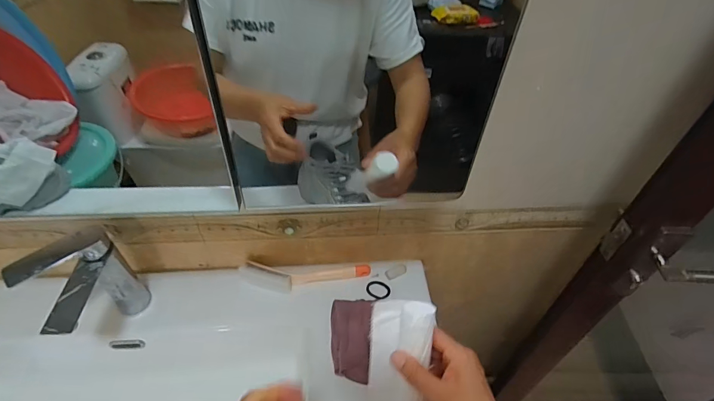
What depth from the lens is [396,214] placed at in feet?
2.088

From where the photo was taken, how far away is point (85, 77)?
4.680 ft

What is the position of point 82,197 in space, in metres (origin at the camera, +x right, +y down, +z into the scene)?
(-0.606, -0.006, 0.840)

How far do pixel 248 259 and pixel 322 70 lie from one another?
0.395 meters

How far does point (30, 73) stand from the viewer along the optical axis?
1093 mm

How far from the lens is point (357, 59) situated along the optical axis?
2.556 ft

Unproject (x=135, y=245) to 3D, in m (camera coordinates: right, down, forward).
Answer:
(-0.376, 0.077, 0.648)

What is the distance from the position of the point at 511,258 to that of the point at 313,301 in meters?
0.412

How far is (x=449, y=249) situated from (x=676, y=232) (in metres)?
0.344

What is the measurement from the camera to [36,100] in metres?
1.078

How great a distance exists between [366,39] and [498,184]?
1.241ft

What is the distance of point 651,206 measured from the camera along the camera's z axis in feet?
1.552

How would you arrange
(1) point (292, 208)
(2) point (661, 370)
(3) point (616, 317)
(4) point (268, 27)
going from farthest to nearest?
(3) point (616, 317) → (2) point (661, 370) → (4) point (268, 27) → (1) point (292, 208)

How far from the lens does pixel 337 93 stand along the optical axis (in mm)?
805

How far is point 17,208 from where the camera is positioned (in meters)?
0.767

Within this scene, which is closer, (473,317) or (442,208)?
(442,208)

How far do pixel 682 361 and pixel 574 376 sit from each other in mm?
348

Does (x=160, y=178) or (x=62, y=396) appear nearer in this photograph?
(x=62, y=396)

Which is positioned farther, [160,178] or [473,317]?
[160,178]

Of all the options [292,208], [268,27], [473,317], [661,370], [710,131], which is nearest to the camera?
[710,131]

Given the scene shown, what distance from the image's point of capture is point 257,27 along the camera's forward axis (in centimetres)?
69.7

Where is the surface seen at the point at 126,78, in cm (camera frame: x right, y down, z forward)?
(-94.2, -50.0, 155.9)

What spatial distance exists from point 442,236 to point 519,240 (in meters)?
0.171
